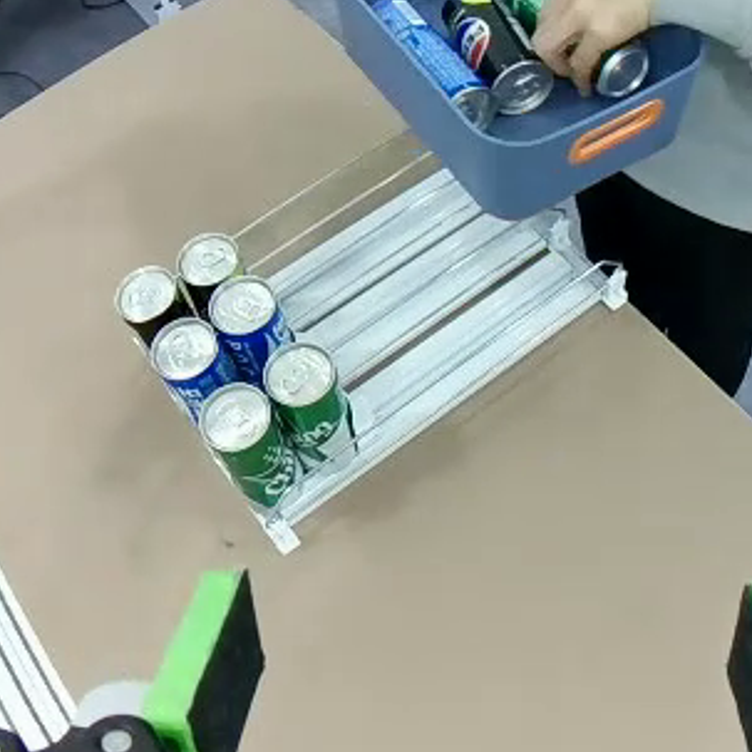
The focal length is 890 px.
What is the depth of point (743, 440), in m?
0.742
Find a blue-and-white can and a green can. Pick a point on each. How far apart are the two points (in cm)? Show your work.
Blue-and-white can: pixel (246, 316), depth ≈ 64.3 cm
Green can: pixel (241, 428), depth ≈ 59.9 cm
Gap across the image ≈ 7.9 cm
Depth gap = 64.3 − 59.9 = 4.4 cm
Total distance = √(gap across the image² + depth gap²) = √(7.9² + 4.4²) = 9.0 cm
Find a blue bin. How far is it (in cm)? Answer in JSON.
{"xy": [522, 165], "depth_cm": 58.6}
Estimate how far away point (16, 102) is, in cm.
216.4
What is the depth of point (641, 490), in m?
0.723
